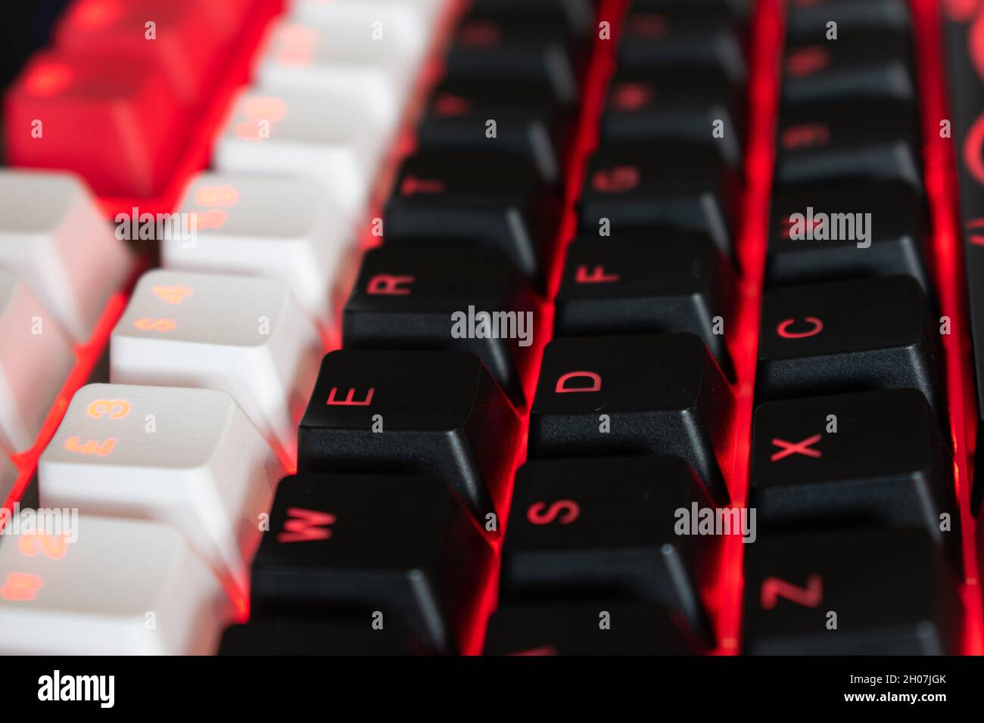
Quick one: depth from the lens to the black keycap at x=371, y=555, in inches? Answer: 5.2
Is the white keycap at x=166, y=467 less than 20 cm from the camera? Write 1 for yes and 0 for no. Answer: 1
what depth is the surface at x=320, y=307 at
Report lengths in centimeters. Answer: 16.1
